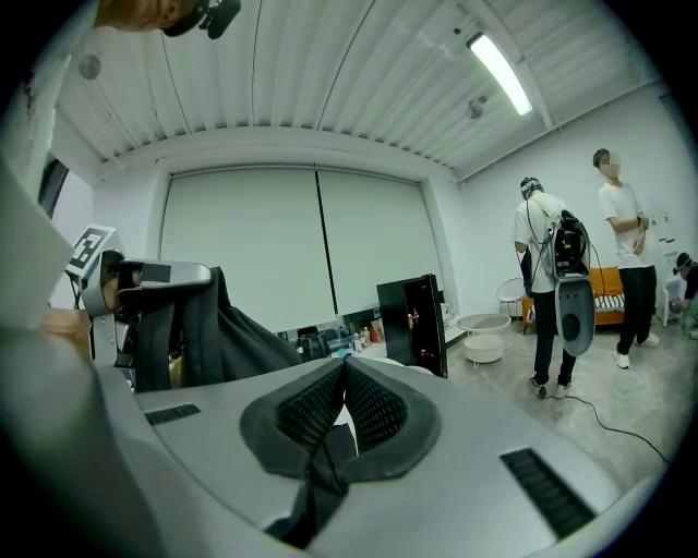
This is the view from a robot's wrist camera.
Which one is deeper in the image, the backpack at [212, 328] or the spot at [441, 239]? spot at [441, 239]
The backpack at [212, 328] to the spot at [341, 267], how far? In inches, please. 64.0
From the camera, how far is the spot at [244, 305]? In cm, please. 136.2
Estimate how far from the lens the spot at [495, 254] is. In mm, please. 2283
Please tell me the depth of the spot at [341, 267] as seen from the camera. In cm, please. 176.5
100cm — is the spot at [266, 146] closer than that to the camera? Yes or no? No
